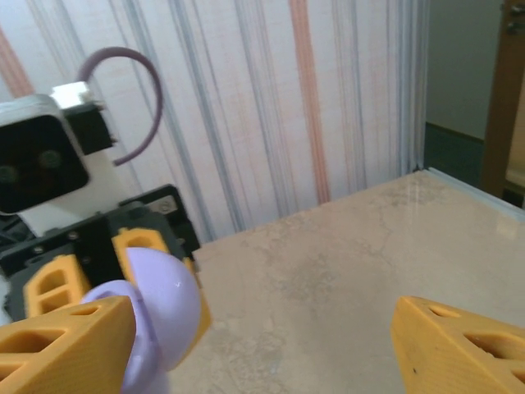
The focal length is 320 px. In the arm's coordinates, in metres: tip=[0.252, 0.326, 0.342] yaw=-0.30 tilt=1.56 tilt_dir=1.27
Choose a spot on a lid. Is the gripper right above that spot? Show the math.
Lid: pixel (160, 303)
Where the gripper would land: below the picture
Error right in the picture: about -0.030 m
Error up in the picture: about 0.002 m
Picture right, in the arm's axes = (cos(yaw), sin(yaw)) = (cos(-0.30), sin(-0.30)) = (0.955, -0.296)
Picture up, in the arm's axes = (-sin(yaw), cos(yaw)) = (0.296, 0.955)
Move = error right * picture right + error up * picture up = -0.030 * (0.955, -0.296) + 0.002 * (0.296, 0.955) = (-0.028, 0.011) m
Target = tip + move = (0.252, 0.326) + (-0.028, 0.011) = (0.224, 0.337) m
Length of the move = sqrt((-0.028)^2 + 0.011^2) = 0.030 m
Lined up (within 0.02 m)? 0.030 >= 0.02, so no
